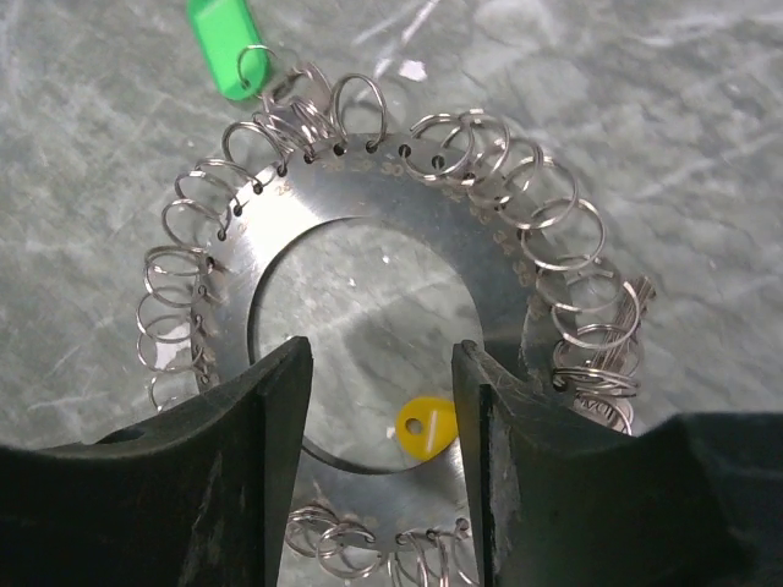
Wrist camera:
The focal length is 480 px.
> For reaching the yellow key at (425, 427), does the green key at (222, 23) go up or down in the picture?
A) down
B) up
A
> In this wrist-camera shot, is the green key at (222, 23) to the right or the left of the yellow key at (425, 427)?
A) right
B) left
B
